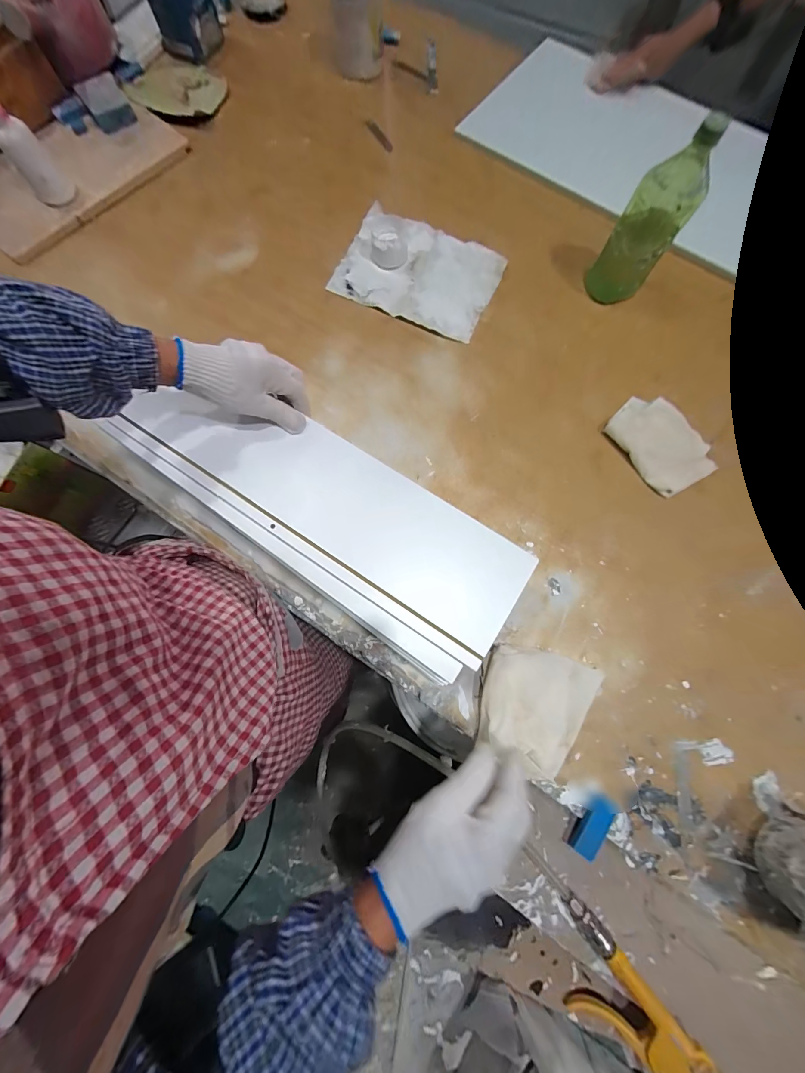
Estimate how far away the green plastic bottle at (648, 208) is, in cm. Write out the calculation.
Edges: (728, 115), (591, 299)
True span ~ 33.6 cm
Apparent span = sqrt((728 - 591)**2 + (299 - 115)**2) = 229 px
Focal length ~ 340 px
Distance = focal length * true span / apparent span = 340 * 33.6 / 229 = 49.9 cm
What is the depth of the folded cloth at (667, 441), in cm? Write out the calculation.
Edges: (624, 403), (694, 484)
True span ~ 16.7 cm
Apparent span = sqrt((694 - 624)**2 + (484 - 403)**2) = 107 px
Distance = focal length * true span / apparent span = 340 * 16.7 / 107 = 53.1 cm
